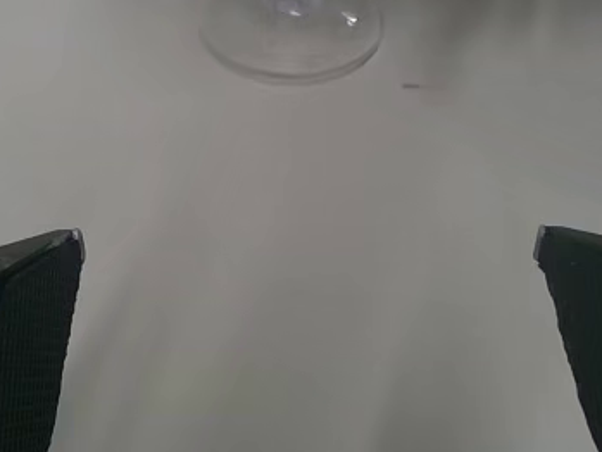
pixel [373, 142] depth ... 0.21 meters
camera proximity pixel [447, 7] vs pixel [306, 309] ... pixel [306, 309]
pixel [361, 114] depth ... 0.22 meters
